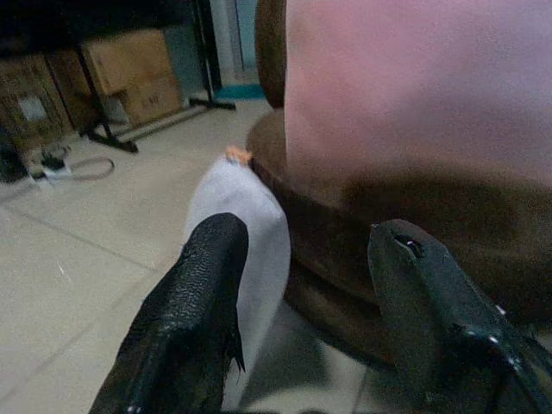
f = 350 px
Question: Please compare the spot at (264,76) and the spot at (535,219) and say which is nearer to the camera.
Answer: spot at (535,219)

Question: Does the spot at (371,378) or the spot at (226,188) sit farther from the camera?
Answer: spot at (371,378)

Question: Which is the more faraway one, the spot at (497,204) or the spot at (371,380)?
Answer: spot at (371,380)

Question: Along the viewing direction, how far away is the spot at (299,320) in cm?
Answer: 75

Question: So how far is the spot at (371,378) from the spot at (264,76) in cm?
Answer: 62

